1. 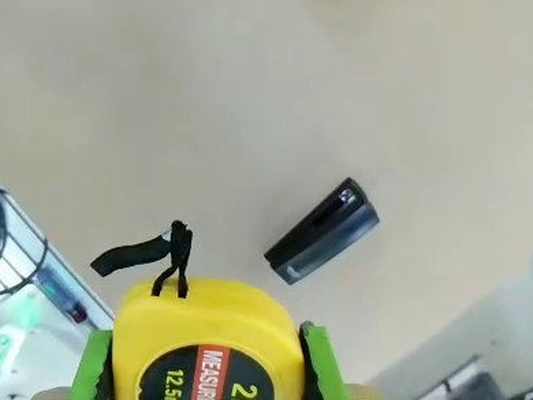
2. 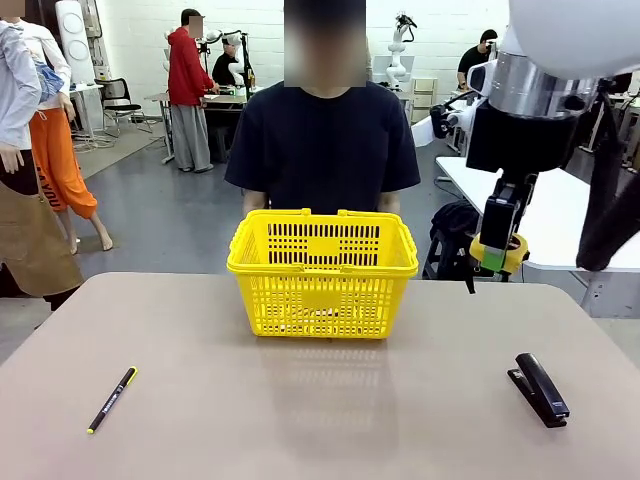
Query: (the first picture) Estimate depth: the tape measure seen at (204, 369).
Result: Along the camera's viewing axis, the tape measure seen at (204, 369) is 120 millimetres out.
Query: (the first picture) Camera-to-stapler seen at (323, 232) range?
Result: The stapler seen at (323, 232) has a depth from the camera of 450 millimetres.
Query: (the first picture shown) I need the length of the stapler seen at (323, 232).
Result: Measured end to end, the stapler seen at (323, 232) is approximately 112 millimetres.
